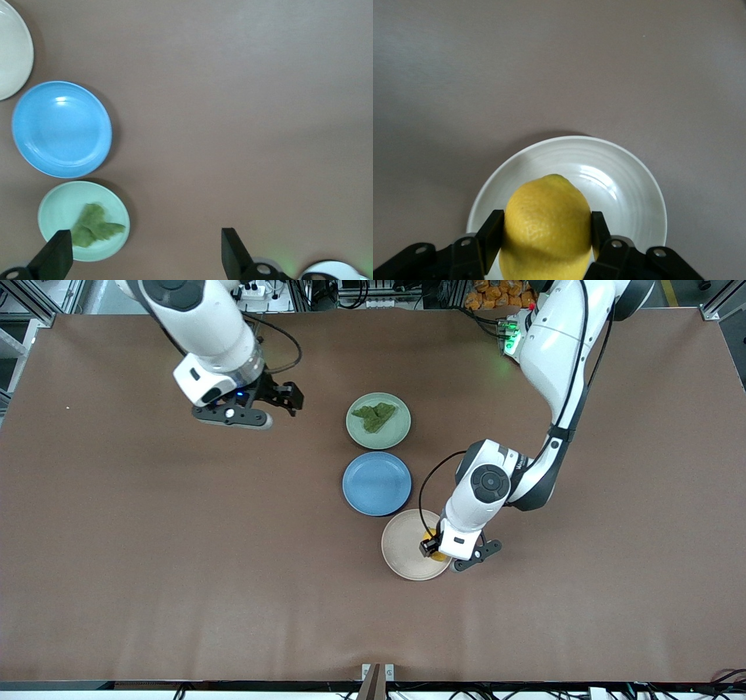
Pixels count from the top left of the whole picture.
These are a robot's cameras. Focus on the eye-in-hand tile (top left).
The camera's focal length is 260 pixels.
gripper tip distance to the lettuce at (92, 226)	43.7 centimetres.
